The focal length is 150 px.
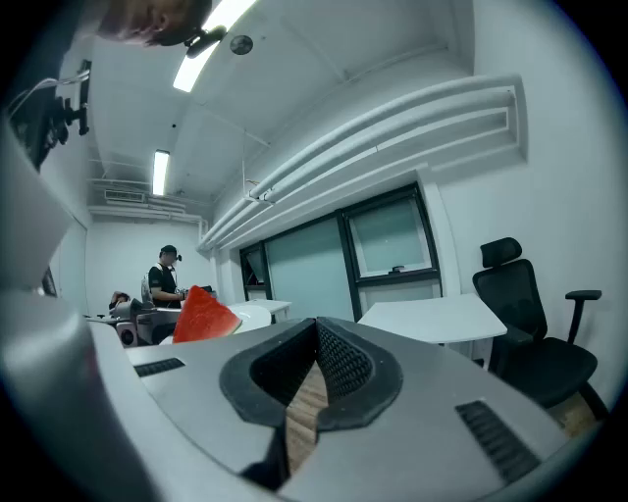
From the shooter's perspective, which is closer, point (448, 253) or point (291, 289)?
point (448, 253)

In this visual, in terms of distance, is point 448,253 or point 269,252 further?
point 269,252

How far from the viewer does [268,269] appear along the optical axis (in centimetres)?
273.1

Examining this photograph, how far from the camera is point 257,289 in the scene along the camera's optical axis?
3020 millimetres

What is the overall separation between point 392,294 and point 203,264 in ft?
13.824

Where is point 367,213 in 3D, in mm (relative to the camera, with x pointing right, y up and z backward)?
(593, 399, -1604)

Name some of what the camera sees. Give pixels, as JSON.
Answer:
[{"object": "plate", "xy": [252, 315]}, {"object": "watermelon", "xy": [201, 315]}]

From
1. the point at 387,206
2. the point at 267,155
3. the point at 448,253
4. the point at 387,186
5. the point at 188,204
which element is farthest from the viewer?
the point at 188,204

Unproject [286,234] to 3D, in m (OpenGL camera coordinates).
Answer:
(-0.478, 0.223, -2.404)

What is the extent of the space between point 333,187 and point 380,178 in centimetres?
53.4

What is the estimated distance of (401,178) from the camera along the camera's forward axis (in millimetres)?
1151

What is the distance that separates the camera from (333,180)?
1446 mm

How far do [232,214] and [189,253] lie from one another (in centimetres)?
250.5

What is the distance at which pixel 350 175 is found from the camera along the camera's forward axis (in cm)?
136.2

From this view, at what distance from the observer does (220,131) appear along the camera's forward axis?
1628mm

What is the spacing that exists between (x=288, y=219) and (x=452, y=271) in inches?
70.90

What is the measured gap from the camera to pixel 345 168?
1.271 metres

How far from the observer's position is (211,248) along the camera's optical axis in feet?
11.149
